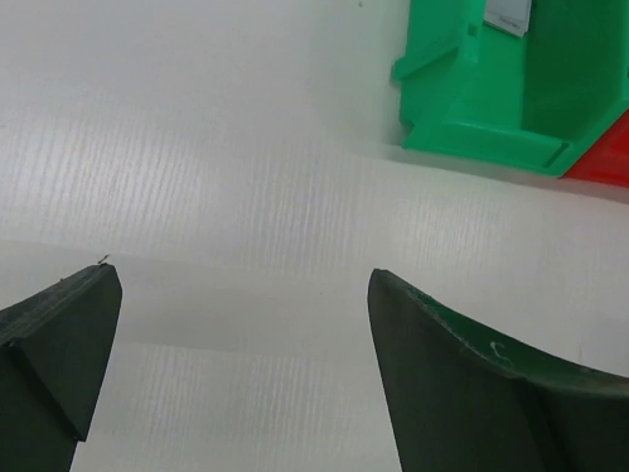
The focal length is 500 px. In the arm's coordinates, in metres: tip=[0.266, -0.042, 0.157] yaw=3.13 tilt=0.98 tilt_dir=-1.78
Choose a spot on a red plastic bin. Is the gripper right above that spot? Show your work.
Red plastic bin: at (620, 159)
Going straight down, the gripper lands at: (184, 262)
Error right in the picture ≈ 0.282 m
Error up in the picture ≈ 0.068 m
Picture right, in the arm's axes = (cos(yaw), sin(yaw)) = (cos(3.13), sin(3.13)) = (-1.000, 0.012)
Picture up, in the arm's axes = (-sin(yaw), cos(yaw)) = (-0.012, -1.000)
Move = error right * picture right + error up * picture up = 0.282 * (-1.000, 0.012) + 0.068 * (-0.012, -1.000) = (-0.283, -0.065) m
Target = tip + move = (0.266, -0.042) + (-0.283, -0.065) = (-0.017, -0.107) m
Length of the move = sqrt((-0.283)^2 + (-0.065)^2) = 0.290 m
Lined up (within 0.02 m)? 0.290 >= 0.02, so no
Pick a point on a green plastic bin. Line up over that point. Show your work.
Green plastic bin: at (492, 95)
Going straight down, the gripper lands at: (184, 262)
Error right in the picture ≈ 0.215 m
Error up in the picture ≈ 0.118 m
Picture right, in the arm's axes = (cos(yaw), sin(yaw)) = (cos(3.13), sin(3.13)) = (-1.000, 0.012)
Picture up, in the arm's axes = (-sin(yaw), cos(yaw)) = (-0.012, -1.000)
Move = error right * picture right + error up * picture up = 0.215 * (-1.000, 0.012) + 0.118 * (-0.012, -1.000) = (-0.216, -0.115) m
Target = tip + move = (0.266, -0.042) + (-0.216, -0.115) = (0.050, -0.157) m
Length of the move = sqrt((-0.216)^2 + (-0.115)^2) = 0.245 m
Already lined up (within 0.02 m)? 0.245 >= 0.02, so no
